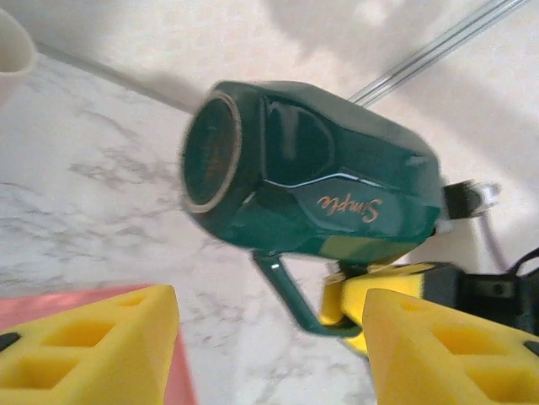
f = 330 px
Question: Between the dark green glazed mug @ [290, 169] and the white mug @ [18, 48], which lies closer to the gripper fingers?
Answer: the dark green glazed mug

Question: How far back from the lens is the smooth pink plastic tray @ [21, 310]? (in cm)
Answer: approximately 27.2cm

Question: left or right of the gripper, the smooth pink plastic tray @ [21, 310]?
Answer: left

Question: Per the end effector's camera, does it need to go up or down to point at the smooth pink plastic tray @ [21, 310]?
Answer: down

